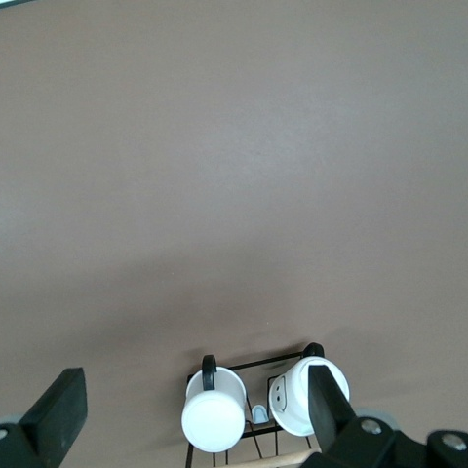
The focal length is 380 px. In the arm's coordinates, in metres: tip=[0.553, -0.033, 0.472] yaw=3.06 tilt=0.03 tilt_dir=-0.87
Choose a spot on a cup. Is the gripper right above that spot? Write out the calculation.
Cup: at (213, 416)
Spot straight below the gripper: (220, 244)
Gap right in the picture ≈ -0.009 m
Gap up in the picture ≈ -0.209 m
Picture right, in the arm's axes = (cos(yaw), sin(yaw)) = (cos(3.06), sin(3.06)) = (-0.997, 0.082)
Picture up, in the arm's axes = (-sin(yaw), cos(yaw)) = (-0.082, -0.997)
Move = gap right · picture right + gap up · picture up = -0.009 · (-0.997, 0.082) + (-0.209) · (-0.082, -0.997) = (0.026, 0.208) m
New position = tip + move = (0.553, -0.033) + (0.026, 0.208) = (0.579, 0.175) m
Length of the move = √(0.026² + 0.208²) = 0.210 m
Lined up (within 0.02 m)? 0.210 ≥ 0.02, so no
